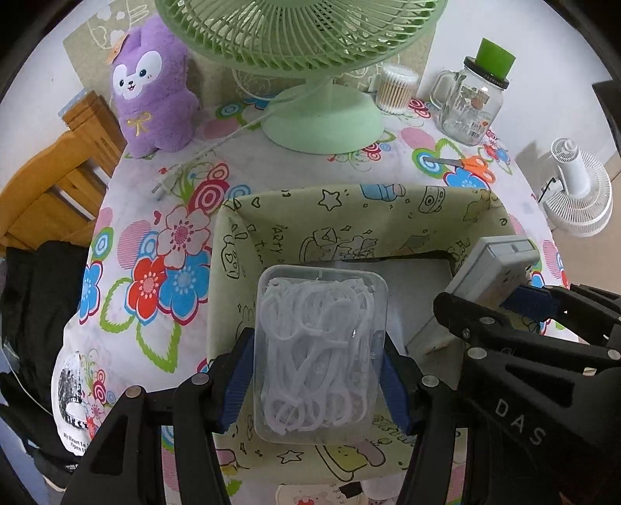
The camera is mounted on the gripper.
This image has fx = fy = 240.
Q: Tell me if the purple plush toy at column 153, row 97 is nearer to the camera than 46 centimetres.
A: Yes.
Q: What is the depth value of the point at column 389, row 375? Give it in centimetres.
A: Approx. 8.7 centimetres.
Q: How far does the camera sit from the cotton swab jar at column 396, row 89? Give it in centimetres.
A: Approx. 26.3 centimetres.
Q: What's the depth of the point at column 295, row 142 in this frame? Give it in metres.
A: Approx. 0.265 metres.
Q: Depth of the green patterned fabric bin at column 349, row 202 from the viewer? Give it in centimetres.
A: Approx. 13.1 centimetres.
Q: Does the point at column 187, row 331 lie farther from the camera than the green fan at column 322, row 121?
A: No.
